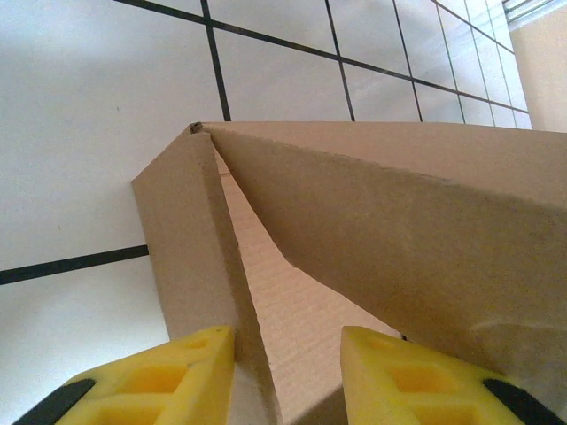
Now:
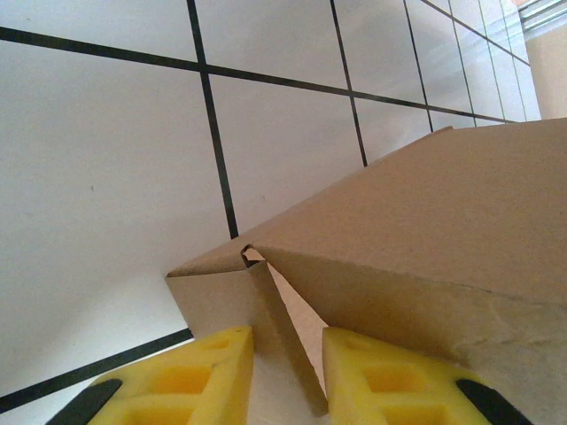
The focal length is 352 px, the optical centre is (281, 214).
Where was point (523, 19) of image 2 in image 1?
[506, 10]
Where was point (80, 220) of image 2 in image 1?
[108, 134]
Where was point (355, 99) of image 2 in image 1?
[344, 64]
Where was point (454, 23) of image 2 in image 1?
[438, 8]
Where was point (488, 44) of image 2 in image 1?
[472, 30]
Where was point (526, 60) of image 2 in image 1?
[511, 49]
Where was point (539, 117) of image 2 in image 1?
[523, 102]
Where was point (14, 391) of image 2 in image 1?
[59, 262]
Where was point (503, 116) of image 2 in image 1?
[487, 96]
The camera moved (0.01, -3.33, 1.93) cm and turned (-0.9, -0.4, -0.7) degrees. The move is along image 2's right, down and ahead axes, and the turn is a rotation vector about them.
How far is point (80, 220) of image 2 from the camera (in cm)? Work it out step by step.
In image 1: (108, 134)
Lens distortion: small
With the camera's turn undone = (108, 134) rotated by (0.9, 0.4, 0.7) degrees = (111, 126)
Parallax in y = 126 - 220 = -94 px
Pixels from centre = 126 - 214 = -88 px
Depth = (focal length × move down - pixels from centre × move ahead) / parallax = (352 × (-3.33) - (-88) × 1.93) / (-94) = (-1172.16 - (-169.84)) / (-94) = -1002.32 / (-94) = 10.7 cm
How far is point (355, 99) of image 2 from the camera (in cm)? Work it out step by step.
In image 1: (344, 64)
Lens distortion: small
With the camera's turn undone = (344, 64) rotated by (0.9, 0.4, 0.7) degrees = (349, 58)
Parallax in y = 58 - 99 = -41 px
Pixels from centre = 58 - 214 = -156 px
Depth = (focal length × move down - pixels from centre × move ahead) / parallax = (352 × (-3.33) - (-156) × 1.93) / (-41) = (-1172.16 - (-301.08)) / (-41) = -871.08 / (-41) = 21.2 cm
